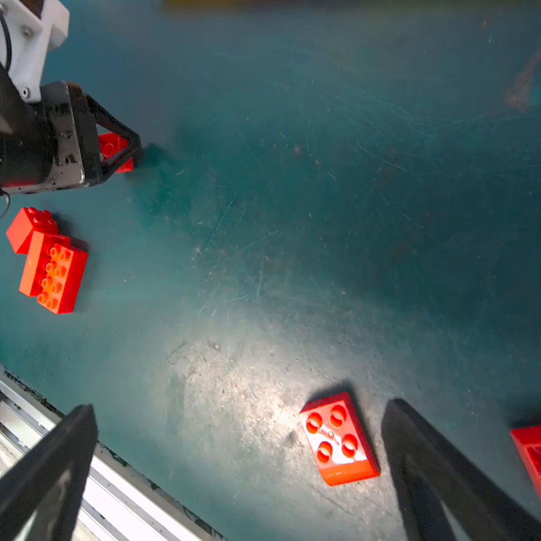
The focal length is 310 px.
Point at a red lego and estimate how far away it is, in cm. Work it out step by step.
Pixel: (332, 424)
Edges: (312, 450), (363, 432)
Span in the image = √((363 − 312)² + (450 − 432)²) = 54 px
Real span ≈ 3.3 cm
Distance = focal length × real span ÷ span in the image = 310 × 3.3 ÷ 54 = 18.9 cm
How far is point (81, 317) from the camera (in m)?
0.33
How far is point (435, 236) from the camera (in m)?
0.20
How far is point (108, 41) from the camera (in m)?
0.36
